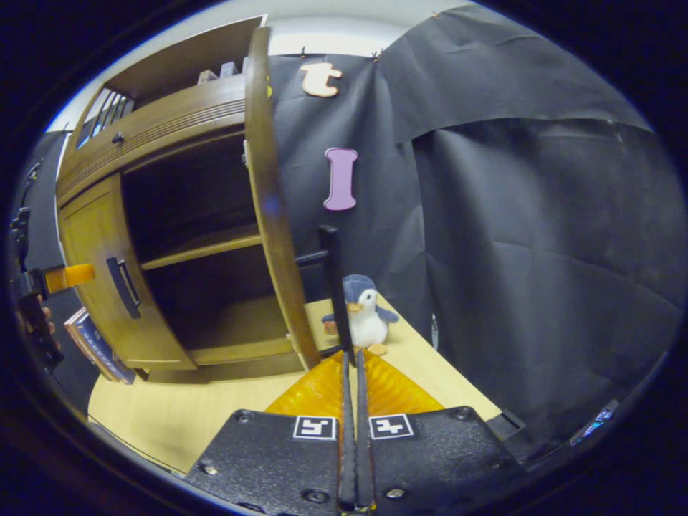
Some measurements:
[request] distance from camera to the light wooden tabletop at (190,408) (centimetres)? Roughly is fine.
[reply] 35cm
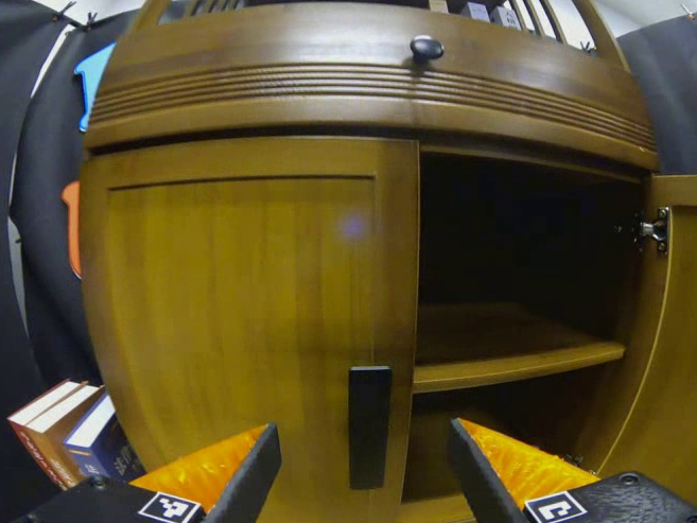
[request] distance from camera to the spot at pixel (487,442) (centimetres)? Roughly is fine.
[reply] 11cm
